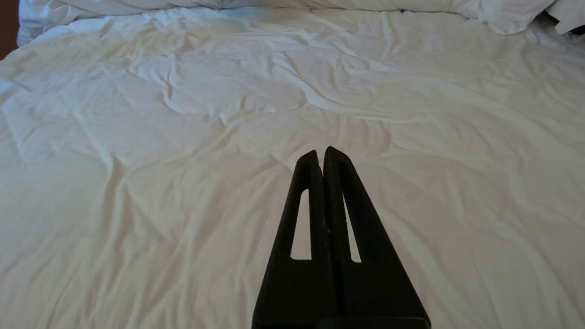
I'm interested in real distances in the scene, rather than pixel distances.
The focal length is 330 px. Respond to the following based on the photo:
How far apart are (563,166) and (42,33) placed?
56.36 inches

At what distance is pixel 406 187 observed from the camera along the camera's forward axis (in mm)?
488

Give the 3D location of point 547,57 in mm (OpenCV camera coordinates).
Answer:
(621, -261, 793)

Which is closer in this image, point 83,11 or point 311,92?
point 311,92

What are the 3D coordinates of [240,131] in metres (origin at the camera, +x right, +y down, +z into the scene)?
(-0.096, -0.061, 0.608)

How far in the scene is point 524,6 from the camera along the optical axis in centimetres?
88.8

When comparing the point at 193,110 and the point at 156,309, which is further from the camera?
the point at 193,110

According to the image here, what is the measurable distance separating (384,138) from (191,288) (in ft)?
1.304

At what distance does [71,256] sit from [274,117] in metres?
0.396

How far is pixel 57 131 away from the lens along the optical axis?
61.7 centimetres

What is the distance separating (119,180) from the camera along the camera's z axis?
20.35 inches

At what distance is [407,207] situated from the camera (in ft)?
1.509

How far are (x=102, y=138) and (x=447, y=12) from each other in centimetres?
104.2

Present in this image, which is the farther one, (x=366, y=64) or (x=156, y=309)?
(x=366, y=64)

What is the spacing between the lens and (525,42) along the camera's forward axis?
860 mm

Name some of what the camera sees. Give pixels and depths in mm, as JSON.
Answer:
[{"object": "rumpled duvet", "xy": [222, 140], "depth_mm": 585}]

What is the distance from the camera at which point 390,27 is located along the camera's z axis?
97.4 centimetres

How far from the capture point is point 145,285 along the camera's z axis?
0.387 m
